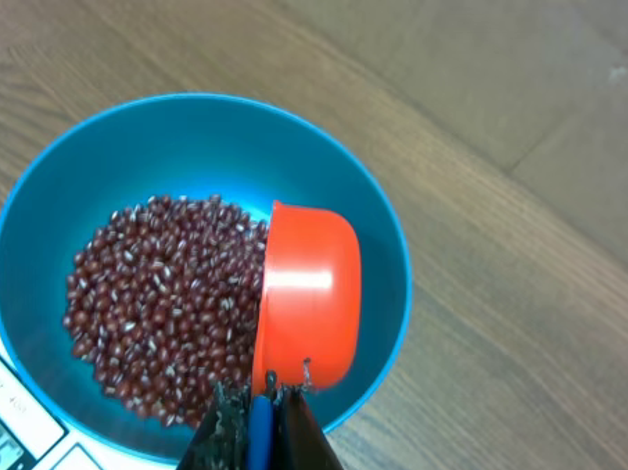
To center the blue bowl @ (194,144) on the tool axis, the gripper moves 4.2 cm left and 2.2 cm up.
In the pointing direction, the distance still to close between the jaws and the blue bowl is 16.8 cm.
